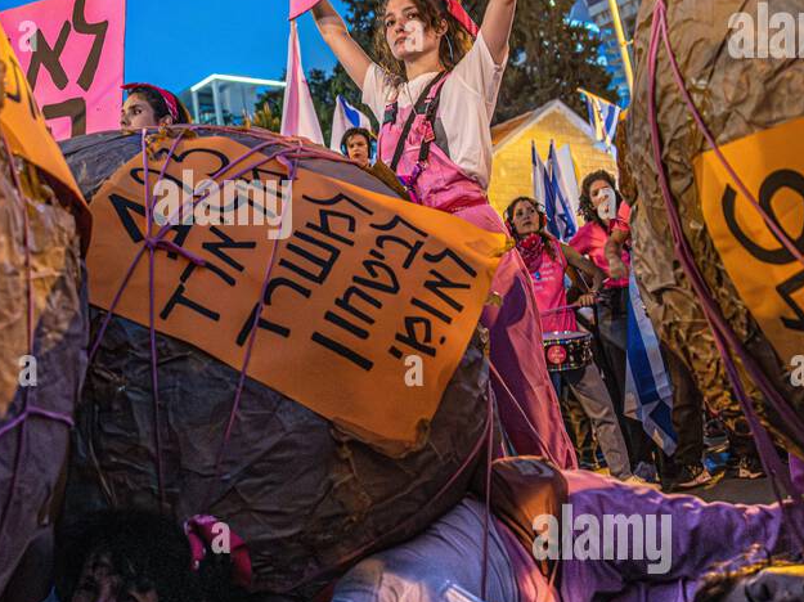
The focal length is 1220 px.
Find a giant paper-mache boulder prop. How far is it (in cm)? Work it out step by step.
Pixel: (300, 346)
Edges: (62, 145), (444, 511)
Size in the image = √((444 - 62)² + (511 - 145)²) = 529 px
Actual size ≈ 104.8 cm
Depth = focal length × actual size / size in the image = 1220 × 104.8 / 529 = 241.7 cm
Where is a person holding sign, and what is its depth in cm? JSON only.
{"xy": [452, 144], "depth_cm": 350.9}
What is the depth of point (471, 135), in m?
3.48
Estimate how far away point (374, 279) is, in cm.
252.0
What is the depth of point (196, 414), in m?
2.36
